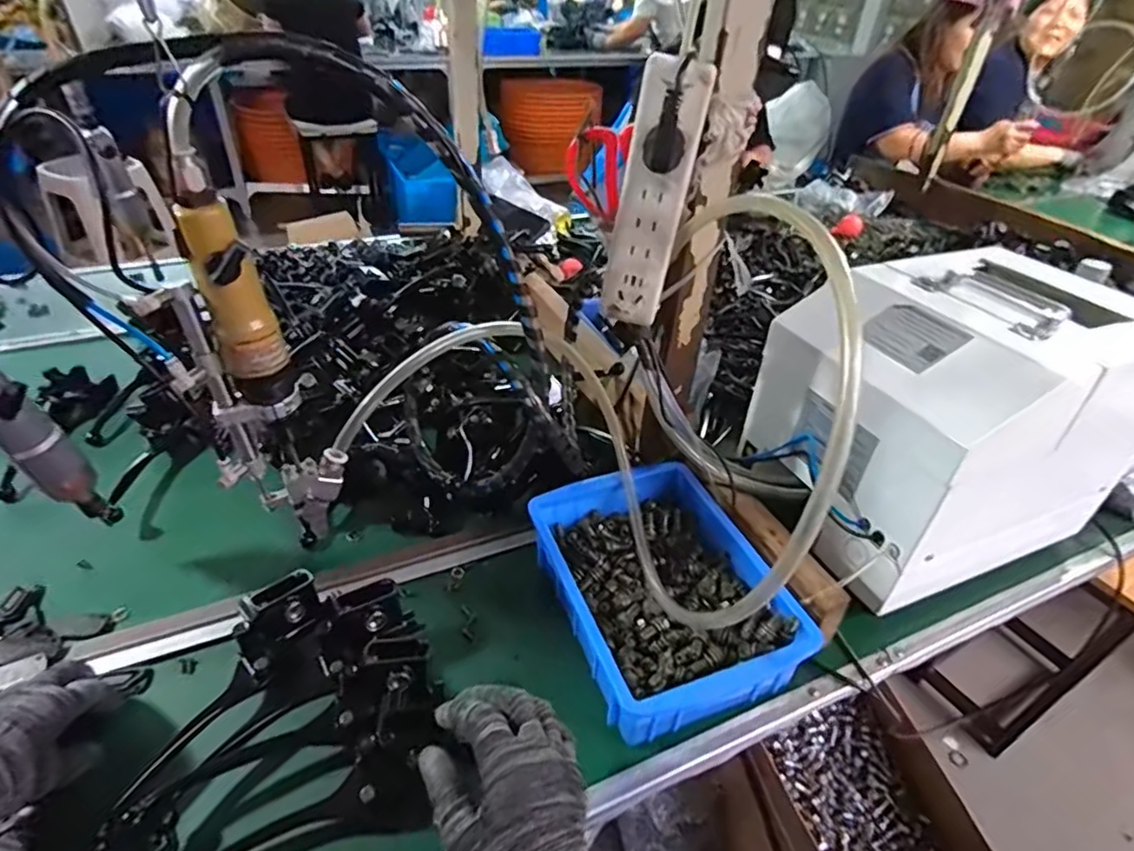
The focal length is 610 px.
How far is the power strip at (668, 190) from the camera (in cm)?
47.5
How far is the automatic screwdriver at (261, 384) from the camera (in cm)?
44.5
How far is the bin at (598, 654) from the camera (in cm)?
57.0
